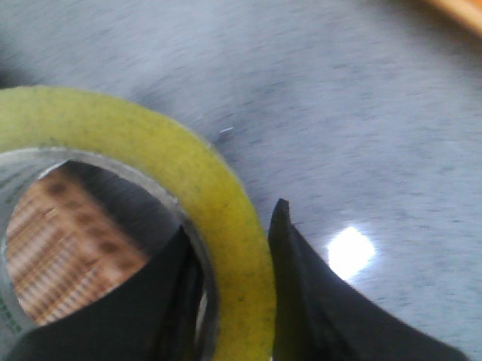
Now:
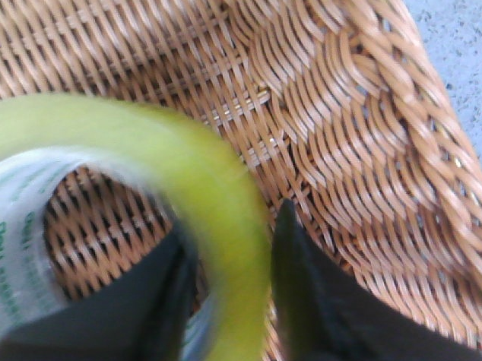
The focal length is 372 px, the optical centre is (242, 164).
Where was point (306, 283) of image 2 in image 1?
on the gripper
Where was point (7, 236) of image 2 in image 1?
out of view
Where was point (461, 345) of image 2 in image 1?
on the gripper
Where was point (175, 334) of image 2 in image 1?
on the gripper
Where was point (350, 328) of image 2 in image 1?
on the gripper
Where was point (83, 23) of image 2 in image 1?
out of view
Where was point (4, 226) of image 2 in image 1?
out of view
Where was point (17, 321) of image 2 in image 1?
out of view
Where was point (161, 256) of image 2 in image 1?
on the gripper
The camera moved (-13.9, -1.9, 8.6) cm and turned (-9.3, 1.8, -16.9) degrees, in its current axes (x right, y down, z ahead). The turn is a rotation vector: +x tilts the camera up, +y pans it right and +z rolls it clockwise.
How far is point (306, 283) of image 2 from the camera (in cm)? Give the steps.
In image 1: it moves with the camera, so can't triangulate
Estimated depth ≈ 8.8 cm
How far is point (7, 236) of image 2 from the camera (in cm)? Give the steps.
In image 1: out of view, so can't triangulate
Estimated depth ≈ 14.8 cm
